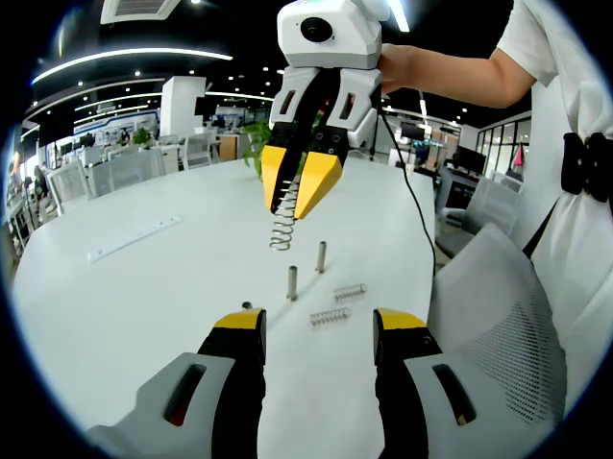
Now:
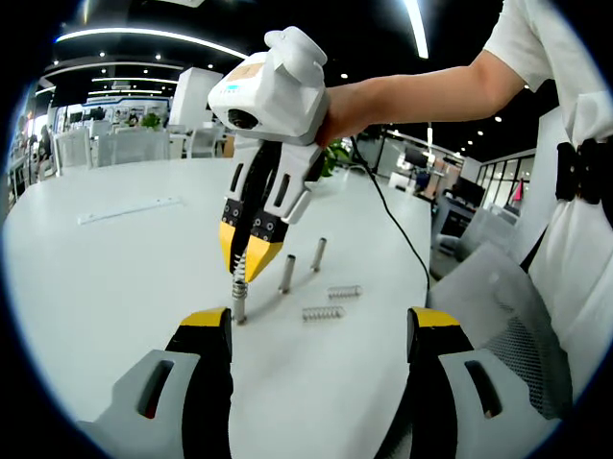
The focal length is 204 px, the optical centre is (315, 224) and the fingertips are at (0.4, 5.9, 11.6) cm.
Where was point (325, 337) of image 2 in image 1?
[333, 340]
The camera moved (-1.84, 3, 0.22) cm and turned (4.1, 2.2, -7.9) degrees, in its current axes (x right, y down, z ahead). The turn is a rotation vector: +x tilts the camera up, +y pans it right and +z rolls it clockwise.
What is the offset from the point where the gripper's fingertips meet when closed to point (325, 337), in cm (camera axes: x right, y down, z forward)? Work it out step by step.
Same point in image 1: (333, 340)
Lens distortion: too large to triangulate
Depth by eye: about 21.9 cm
Right of the camera: about 1.3 cm
Down from the camera: about 13.7 cm
From the fingertips = (right, down, depth) - fingertips = (1.3, 13.7, 21.9) - (0.4, 5.9, 11.6) = (0.9, 7.8, 10.3) cm
Between the fingers? no
